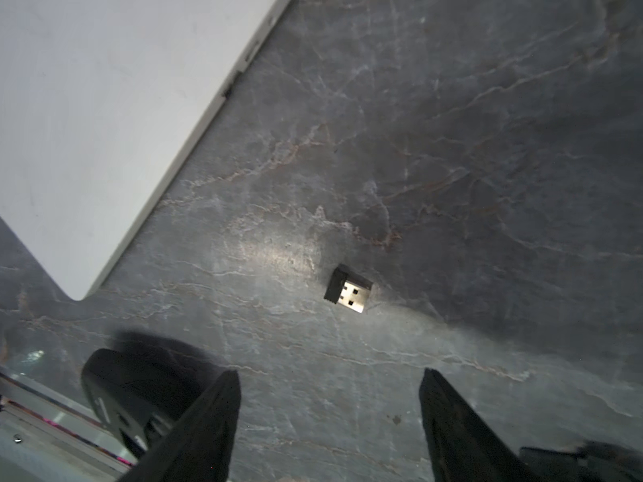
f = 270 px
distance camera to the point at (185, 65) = 10.7 centimeters.
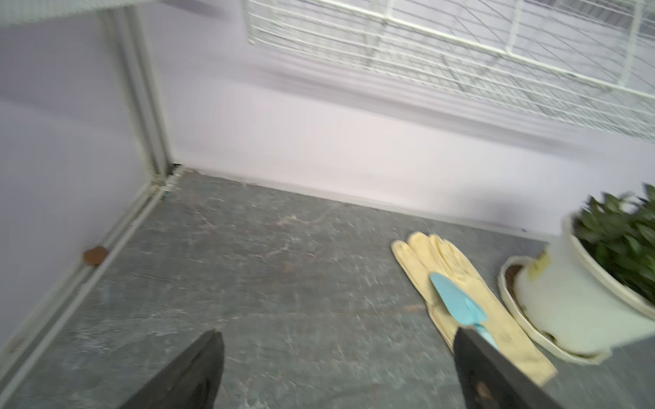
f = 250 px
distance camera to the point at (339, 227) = 45.4 centimeters.
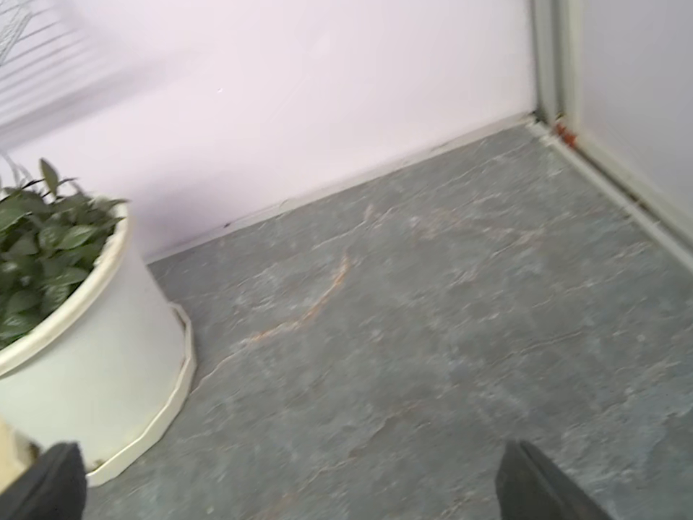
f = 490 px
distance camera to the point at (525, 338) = 35.9 centimeters.
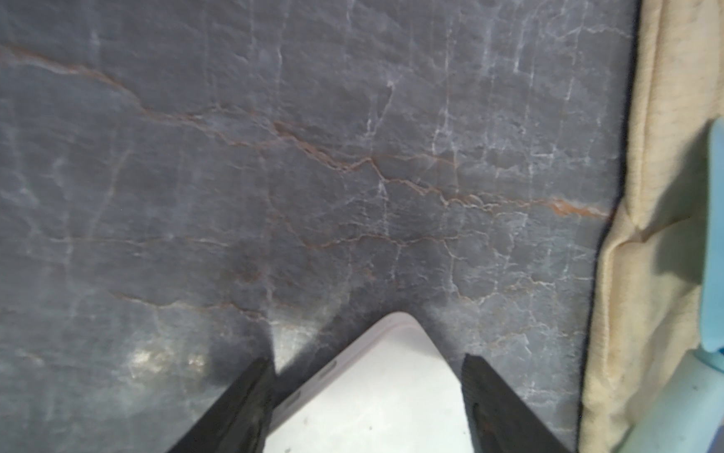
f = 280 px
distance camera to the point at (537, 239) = 11.7 centimeters.
